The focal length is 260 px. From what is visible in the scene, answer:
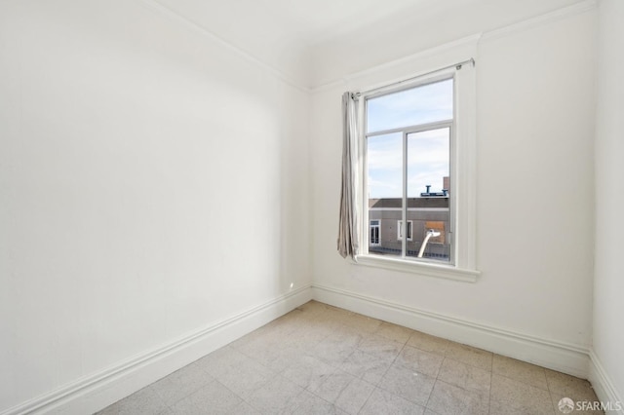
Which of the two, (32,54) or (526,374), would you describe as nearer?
(32,54)

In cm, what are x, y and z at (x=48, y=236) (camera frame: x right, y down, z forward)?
(-145, 16, 141)

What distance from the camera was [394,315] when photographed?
265cm

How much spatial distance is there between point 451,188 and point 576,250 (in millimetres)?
958

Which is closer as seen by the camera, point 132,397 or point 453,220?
point 132,397

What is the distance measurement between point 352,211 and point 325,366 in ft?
4.96

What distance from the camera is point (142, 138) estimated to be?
5.79 ft

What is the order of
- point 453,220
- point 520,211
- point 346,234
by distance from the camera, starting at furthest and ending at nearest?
point 346,234 > point 453,220 > point 520,211

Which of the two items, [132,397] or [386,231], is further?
[386,231]

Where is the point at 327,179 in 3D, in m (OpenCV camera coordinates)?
(0.18, -0.34, 3.13)

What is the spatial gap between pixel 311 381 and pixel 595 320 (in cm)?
201

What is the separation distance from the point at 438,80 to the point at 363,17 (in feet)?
3.25

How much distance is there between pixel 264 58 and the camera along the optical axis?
2.62 m

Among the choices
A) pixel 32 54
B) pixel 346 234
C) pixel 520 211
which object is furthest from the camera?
pixel 346 234

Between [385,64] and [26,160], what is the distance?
289 cm

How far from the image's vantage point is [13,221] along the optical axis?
1.31m

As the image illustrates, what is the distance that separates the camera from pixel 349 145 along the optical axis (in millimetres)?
2846

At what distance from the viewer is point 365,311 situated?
2844mm

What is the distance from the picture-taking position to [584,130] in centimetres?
183

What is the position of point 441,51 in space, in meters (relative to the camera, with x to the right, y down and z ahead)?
(1.19, -1.45, 2.37)

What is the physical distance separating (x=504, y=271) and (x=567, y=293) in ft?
1.28

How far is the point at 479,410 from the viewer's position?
155 cm

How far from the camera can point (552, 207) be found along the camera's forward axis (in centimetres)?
193
